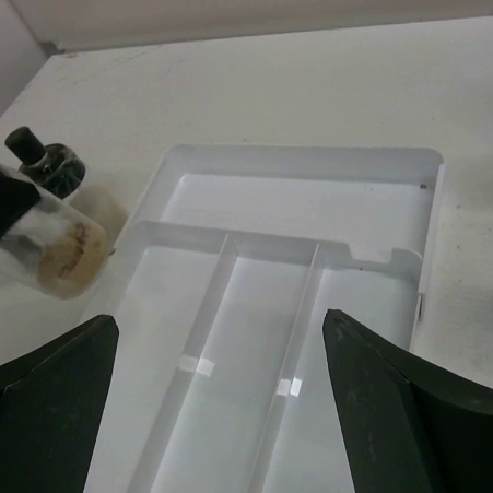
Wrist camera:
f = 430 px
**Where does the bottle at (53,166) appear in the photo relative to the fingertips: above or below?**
Above.

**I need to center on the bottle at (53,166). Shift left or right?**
Left.

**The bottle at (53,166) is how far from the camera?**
About 0.373 m.

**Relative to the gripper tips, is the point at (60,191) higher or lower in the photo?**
Higher.

